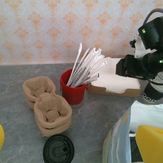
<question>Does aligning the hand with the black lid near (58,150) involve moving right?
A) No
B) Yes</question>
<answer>A</answer>
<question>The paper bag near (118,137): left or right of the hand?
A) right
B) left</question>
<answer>A</answer>
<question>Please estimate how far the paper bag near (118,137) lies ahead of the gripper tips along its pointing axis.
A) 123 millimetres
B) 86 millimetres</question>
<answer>A</answer>
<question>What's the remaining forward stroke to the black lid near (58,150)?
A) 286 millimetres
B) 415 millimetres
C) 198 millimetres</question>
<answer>C</answer>
